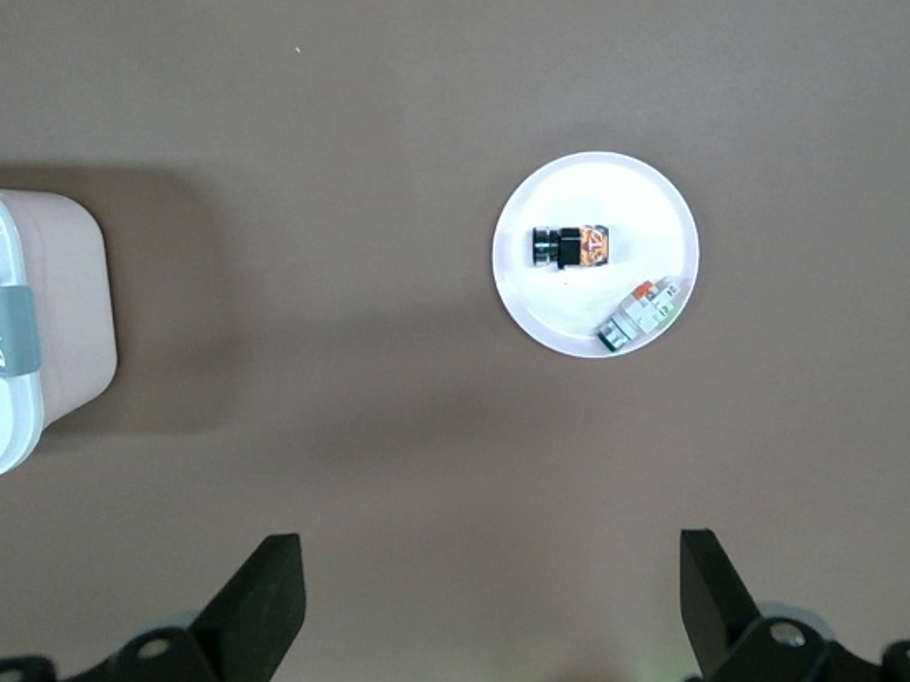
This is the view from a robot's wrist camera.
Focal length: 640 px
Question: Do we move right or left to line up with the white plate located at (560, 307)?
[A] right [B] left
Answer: [A] right

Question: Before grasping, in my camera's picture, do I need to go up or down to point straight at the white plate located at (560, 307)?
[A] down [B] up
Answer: [B] up

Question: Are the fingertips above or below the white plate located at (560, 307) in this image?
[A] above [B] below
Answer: [B] below

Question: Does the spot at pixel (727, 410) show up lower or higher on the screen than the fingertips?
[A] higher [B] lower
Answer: [A] higher

